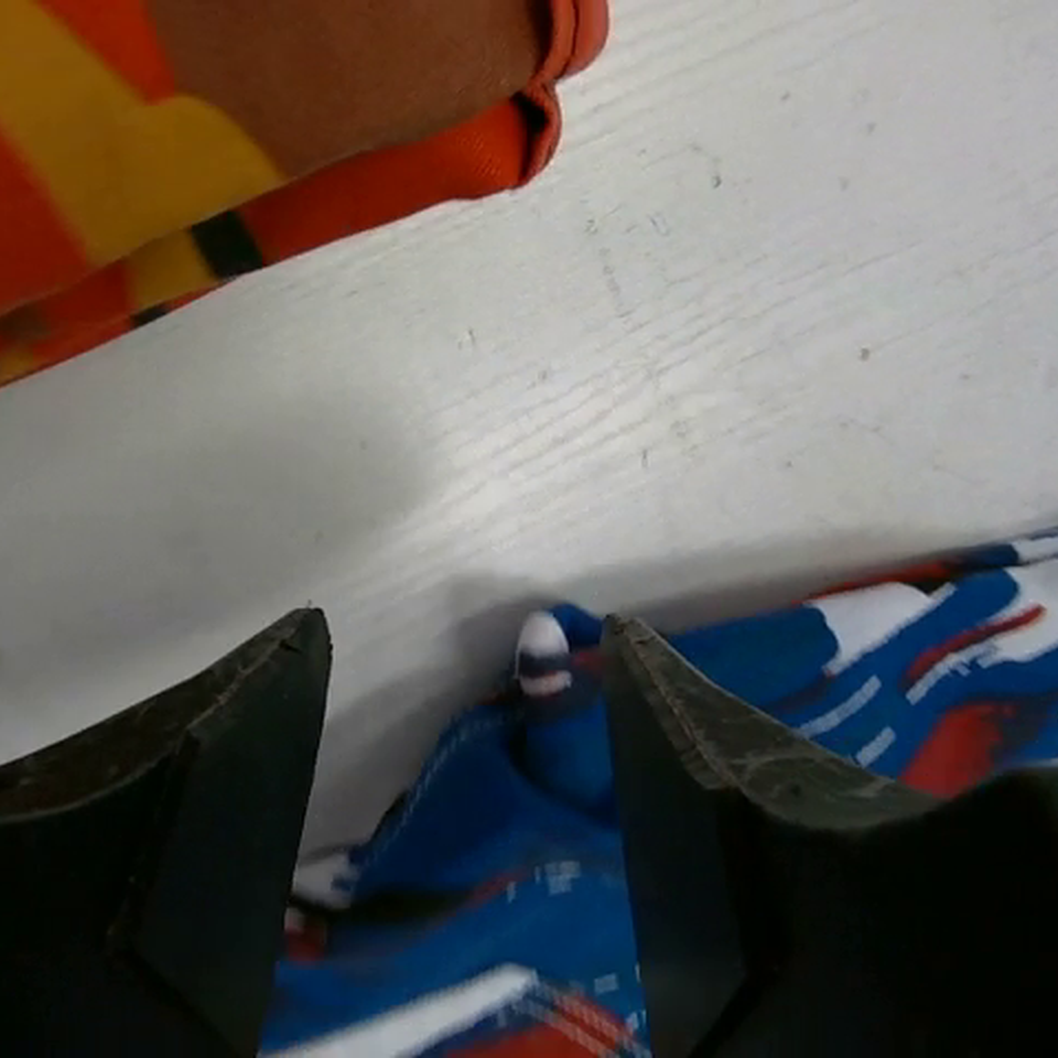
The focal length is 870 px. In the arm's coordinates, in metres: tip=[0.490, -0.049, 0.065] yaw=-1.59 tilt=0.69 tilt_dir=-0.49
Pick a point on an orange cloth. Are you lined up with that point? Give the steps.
Orange cloth: at (148, 144)
Where the gripper would land if it went straight down: (398, 562)
Offset right in the picture ≈ -0.042 m
Offset up in the picture ≈ 0.074 m
Picture right, in the arm's axes = (cos(yaw), sin(yaw)) = (cos(-1.59), sin(-1.59)) = (-0.019, -1.000)
Picture up, in the arm's axes = (-sin(yaw), cos(yaw)) = (1.000, -0.019)
Move = offset right × picture right + offset up × picture up = -0.042 × (-0.019, -1.000) + 0.074 × (1.000, -0.019) = (0.075, 0.041) m
Target = tip + move = (0.490, -0.049) + (0.075, 0.041) = (0.565, -0.008) m
Distance to move = √(0.075² + 0.041²) = 0.085 m
Lined up (within 0.02 m)? 0.085 ≥ 0.02, so no
